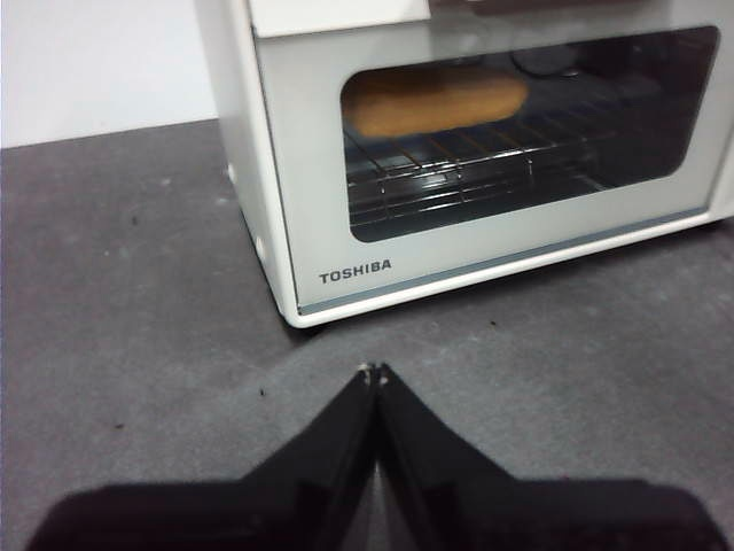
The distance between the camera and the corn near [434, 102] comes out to 24.8 centimetres.
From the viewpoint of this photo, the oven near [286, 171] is 23.9 centimetres away.
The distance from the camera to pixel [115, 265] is 39.8 centimetres.
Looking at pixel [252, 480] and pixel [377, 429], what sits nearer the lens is pixel [252, 480].
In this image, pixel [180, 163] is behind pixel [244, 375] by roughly 27.2 centimetres.
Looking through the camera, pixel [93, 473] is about 24.6 centimetres away.
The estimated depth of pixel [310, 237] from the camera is 26.3 centimetres.
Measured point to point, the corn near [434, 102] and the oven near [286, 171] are 7.7 centimetres apart.
